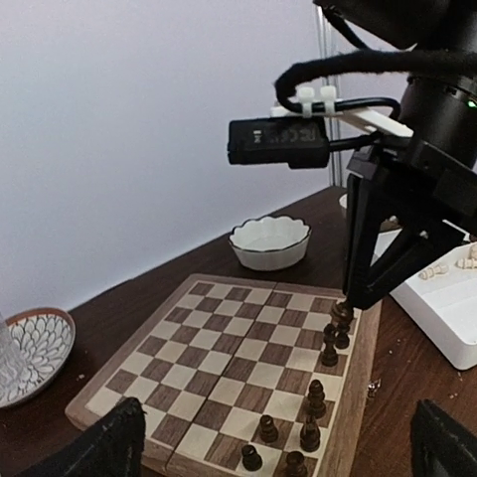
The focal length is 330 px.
* **required lateral move for the chessboard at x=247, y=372:** left
* **left/right shift for the white tray at x=475, y=313:** 26 centimeters right
* **depth reading for the chessboard:** 32 centimeters
